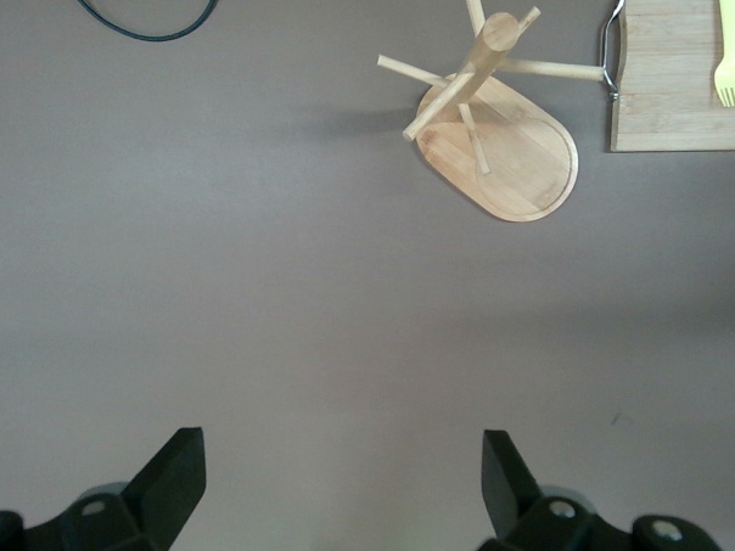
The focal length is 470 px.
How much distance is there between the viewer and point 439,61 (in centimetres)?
58.0

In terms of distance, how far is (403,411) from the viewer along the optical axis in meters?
0.650

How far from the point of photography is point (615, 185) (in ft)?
1.947

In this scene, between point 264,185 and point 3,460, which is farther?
point 3,460

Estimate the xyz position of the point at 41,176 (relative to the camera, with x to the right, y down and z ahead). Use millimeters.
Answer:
(-428, -130, 620)

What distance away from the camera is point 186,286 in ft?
2.084

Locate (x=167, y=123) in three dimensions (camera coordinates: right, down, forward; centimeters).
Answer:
(-25.6, -19.4, 60.4)

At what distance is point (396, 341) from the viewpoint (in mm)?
635

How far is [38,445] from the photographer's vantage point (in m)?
0.680

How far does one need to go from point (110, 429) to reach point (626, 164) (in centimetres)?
78.7

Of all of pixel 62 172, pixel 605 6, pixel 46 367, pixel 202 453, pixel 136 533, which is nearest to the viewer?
pixel 136 533

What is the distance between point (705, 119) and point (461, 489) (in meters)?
0.574

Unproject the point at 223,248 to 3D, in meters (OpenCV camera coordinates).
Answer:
(-0.190, -0.035, 0.625)

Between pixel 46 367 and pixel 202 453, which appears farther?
pixel 46 367

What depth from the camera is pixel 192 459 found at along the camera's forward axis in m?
0.143

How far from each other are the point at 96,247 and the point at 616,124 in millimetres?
684

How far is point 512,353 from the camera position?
2.073 ft

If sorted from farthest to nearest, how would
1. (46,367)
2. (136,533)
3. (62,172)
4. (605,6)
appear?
1. (46,367)
2. (62,172)
3. (605,6)
4. (136,533)

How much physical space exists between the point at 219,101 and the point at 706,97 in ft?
1.950

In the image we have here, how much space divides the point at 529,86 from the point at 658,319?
348 millimetres

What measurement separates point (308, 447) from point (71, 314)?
0.375 meters

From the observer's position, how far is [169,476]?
126 millimetres

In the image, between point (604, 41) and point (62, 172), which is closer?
point (604, 41)
